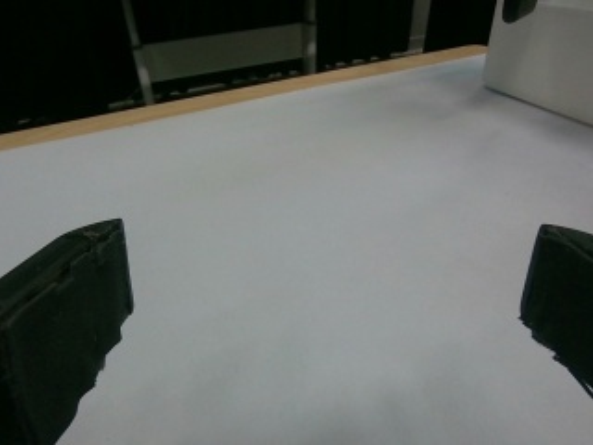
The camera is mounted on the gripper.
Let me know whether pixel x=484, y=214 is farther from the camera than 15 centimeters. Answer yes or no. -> yes
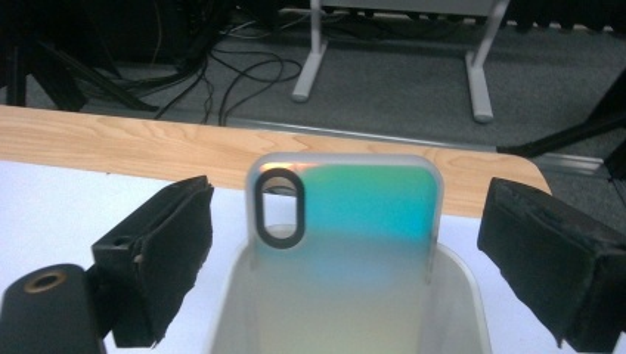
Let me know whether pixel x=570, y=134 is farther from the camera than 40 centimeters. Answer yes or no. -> yes
